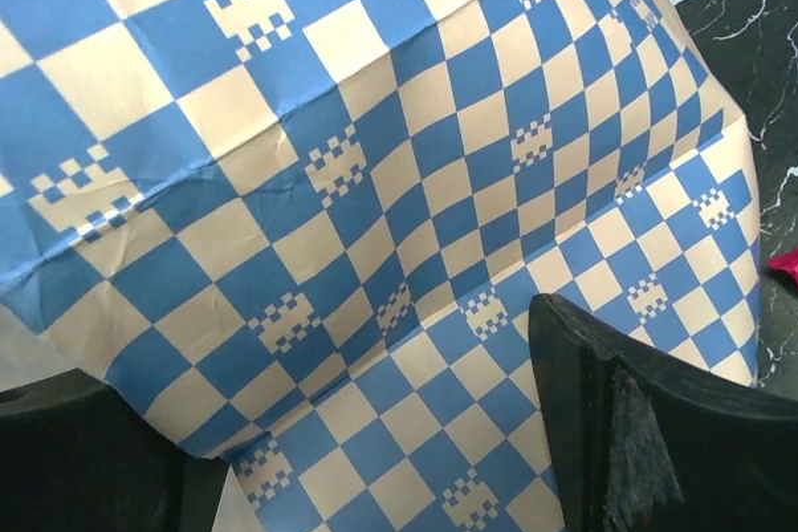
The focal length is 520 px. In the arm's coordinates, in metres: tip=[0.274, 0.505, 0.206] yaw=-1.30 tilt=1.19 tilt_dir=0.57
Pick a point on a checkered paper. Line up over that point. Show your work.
Checkered paper: at (252, 153)
Going straight down, the gripper lands at: (396, 303)
Offset right in the image ≈ 0.025 m (as if seen from straight overhead; perspective puts the point's pixel left of the landing spot)
Offset up in the image ≈ 0.017 m
Image right, in the arm's axes = (cos(yaw), sin(yaw)) = (cos(-1.30), sin(-1.30)) = (0.267, -0.964)
Image up, in the arm's axes = (-sin(yaw), cos(yaw)) = (0.964, 0.267)
Move = offset right · image right + offset up · image up = 0.025 · (0.267, -0.964) + 0.017 · (0.964, 0.267) = (0.023, -0.020) m
Target = tip + move = (0.274, 0.505) + (0.023, -0.020) = (0.297, 0.485) m
Distance to move = √(0.023² + (-0.020)²) = 0.030 m
Lined up to begin with (within 0.02 m)? 0.030 ≥ 0.02, so no
